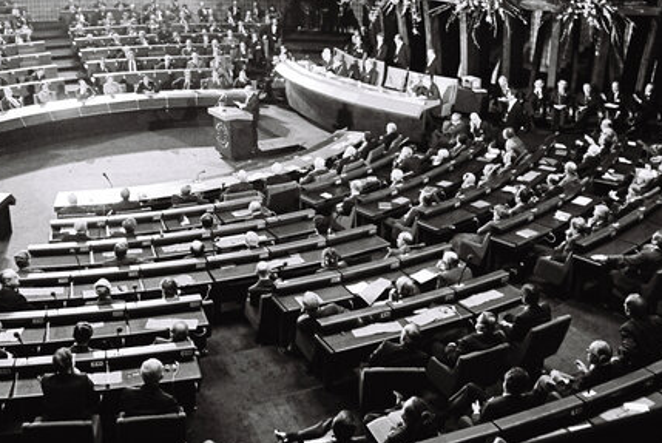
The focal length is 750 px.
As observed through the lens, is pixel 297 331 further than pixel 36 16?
No

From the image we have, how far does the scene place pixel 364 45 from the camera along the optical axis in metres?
32.1

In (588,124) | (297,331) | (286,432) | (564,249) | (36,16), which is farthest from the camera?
(36,16)

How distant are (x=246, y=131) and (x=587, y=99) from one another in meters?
10.3

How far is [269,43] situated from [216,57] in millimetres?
5184

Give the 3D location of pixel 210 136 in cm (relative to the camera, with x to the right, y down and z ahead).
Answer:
(-425, -299, 2621)

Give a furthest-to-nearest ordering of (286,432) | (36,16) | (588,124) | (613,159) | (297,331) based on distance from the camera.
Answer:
(36,16) > (588,124) > (613,159) > (297,331) > (286,432)

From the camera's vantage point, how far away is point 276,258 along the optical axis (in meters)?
13.6

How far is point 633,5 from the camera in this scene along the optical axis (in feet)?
72.9

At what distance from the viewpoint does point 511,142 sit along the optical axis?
1862cm

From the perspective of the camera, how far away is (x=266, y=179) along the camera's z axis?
18.9 meters

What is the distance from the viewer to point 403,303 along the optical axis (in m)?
11.3

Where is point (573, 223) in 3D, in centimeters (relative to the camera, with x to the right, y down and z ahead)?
(441, 2, 1398)

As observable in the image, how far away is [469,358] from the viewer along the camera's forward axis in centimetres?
972

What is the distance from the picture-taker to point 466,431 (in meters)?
7.90

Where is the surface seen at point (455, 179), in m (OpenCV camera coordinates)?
(2.98, -1.01, 18.17)

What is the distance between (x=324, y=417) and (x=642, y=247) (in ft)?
20.6

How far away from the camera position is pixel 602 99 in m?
22.6

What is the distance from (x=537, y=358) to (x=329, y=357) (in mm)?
2837

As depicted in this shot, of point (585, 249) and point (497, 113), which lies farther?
point (497, 113)

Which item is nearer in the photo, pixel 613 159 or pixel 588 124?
pixel 613 159

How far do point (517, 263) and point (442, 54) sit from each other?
14.7 meters

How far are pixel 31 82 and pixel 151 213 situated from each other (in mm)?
13257
